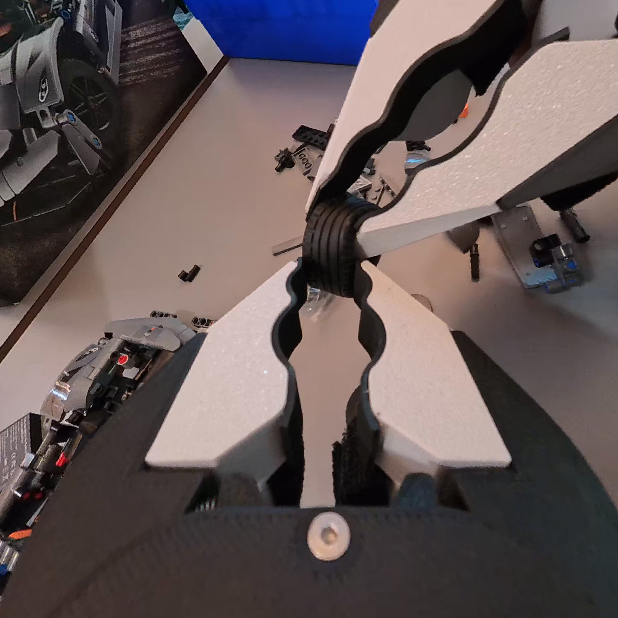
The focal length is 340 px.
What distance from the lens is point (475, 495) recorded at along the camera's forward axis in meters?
0.057

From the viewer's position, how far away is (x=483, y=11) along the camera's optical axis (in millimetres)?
86

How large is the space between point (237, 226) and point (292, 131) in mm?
121

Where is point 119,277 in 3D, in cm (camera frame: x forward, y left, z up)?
(36.2, 19.1, 3.3)

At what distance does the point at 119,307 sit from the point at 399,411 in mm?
337

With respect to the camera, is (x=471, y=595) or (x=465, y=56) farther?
(x=465, y=56)

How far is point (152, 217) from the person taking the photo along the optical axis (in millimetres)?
384

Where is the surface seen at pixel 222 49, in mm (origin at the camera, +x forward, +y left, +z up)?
(462, 116, 354)

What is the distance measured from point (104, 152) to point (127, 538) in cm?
47.7

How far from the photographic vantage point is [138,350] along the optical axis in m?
0.277

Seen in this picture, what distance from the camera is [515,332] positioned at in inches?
7.59

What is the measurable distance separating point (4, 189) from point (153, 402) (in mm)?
422

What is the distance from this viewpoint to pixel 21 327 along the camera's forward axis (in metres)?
0.393

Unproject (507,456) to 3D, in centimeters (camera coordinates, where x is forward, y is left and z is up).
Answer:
(6.2, -3.7, -2.7)

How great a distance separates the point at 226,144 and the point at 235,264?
0.170 m

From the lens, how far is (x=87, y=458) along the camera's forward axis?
0.067 m

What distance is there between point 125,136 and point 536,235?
461 millimetres

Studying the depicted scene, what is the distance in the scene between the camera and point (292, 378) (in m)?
0.081

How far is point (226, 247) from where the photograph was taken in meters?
0.318

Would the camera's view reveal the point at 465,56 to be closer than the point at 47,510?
No
